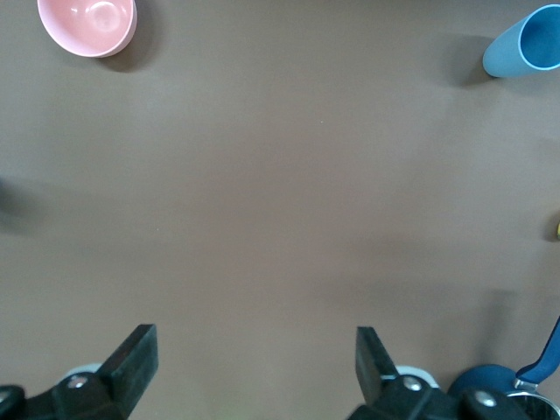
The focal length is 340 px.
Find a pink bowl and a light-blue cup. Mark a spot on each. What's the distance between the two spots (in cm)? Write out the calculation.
Pink bowl: at (90, 28), depth: about 51.6 cm
Light-blue cup: at (535, 45), depth: about 49.6 cm
Difference in the image plane: about 67.0 cm
Depth difference = 51.6 - 49.6 = 2.0 cm
Straight-line distance = sqrt(difference in the image plane^2 + depth difference^2) = sqrt(67.0^2 + 2.0^2) = 67.0 cm
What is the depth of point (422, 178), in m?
0.569
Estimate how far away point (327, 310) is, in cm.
61.7
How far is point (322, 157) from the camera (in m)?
0.565
